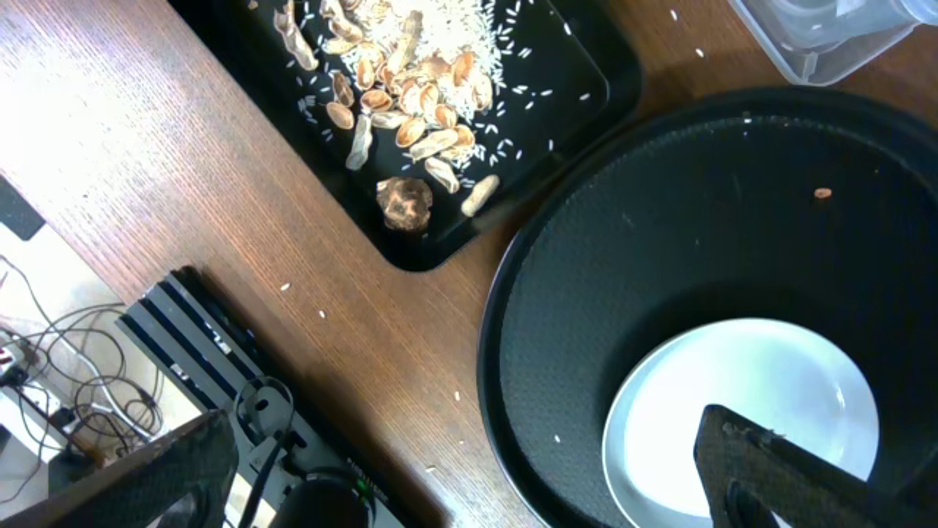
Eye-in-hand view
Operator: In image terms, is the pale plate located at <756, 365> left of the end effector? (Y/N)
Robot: N
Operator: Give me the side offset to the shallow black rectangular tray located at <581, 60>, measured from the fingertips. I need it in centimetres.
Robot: right: 7.1 centimetres
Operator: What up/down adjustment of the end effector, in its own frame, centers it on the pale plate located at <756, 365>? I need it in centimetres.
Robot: down: 13.8 centimetres
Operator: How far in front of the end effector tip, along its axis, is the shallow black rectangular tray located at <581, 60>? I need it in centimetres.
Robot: ~25.8 centimetres
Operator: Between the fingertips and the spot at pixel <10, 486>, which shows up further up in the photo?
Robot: the fingertips
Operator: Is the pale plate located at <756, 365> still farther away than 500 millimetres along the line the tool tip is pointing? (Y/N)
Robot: N
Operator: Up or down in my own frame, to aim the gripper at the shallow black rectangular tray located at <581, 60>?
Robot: up
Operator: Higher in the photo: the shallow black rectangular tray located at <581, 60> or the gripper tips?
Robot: the shallow black rectangular tray located at <581, 60>
